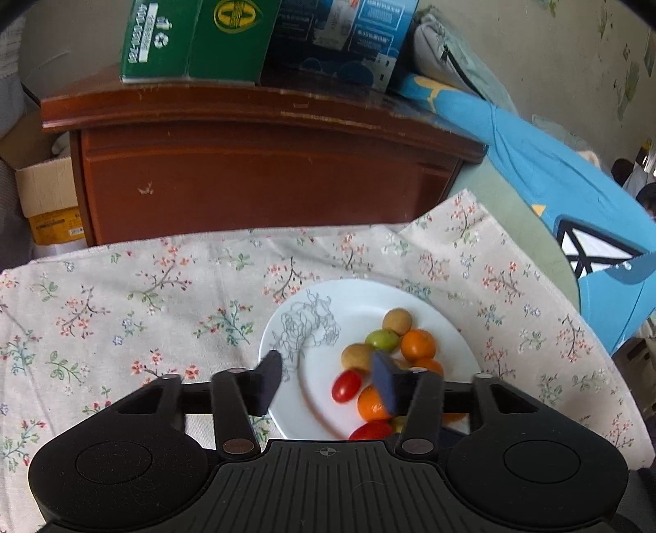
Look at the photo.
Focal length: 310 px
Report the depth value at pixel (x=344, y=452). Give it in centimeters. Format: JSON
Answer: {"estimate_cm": 5.8}
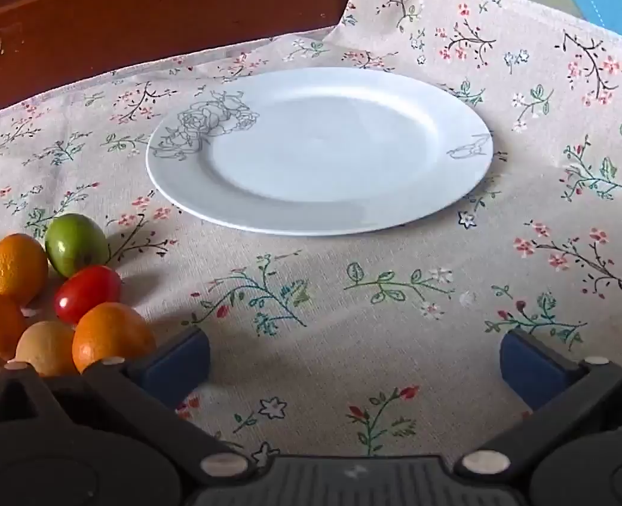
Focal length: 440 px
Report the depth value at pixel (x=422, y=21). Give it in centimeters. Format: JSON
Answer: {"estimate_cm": 34.5}
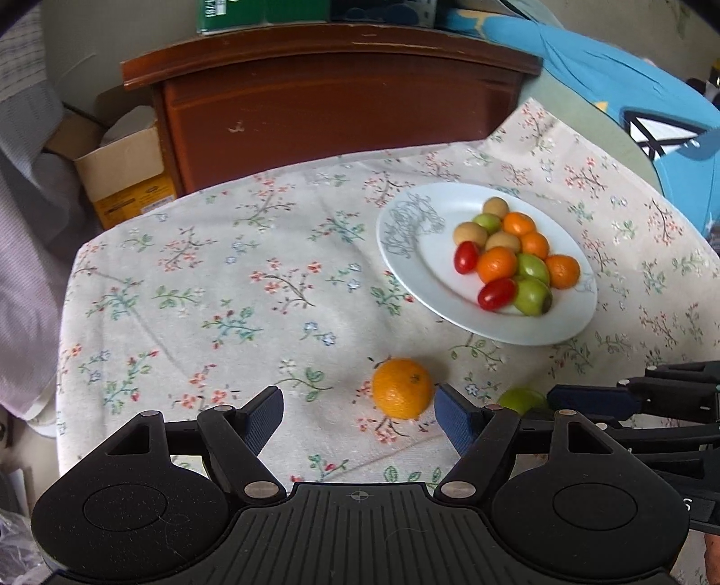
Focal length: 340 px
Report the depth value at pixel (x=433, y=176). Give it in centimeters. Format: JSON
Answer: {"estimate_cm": 35.9}
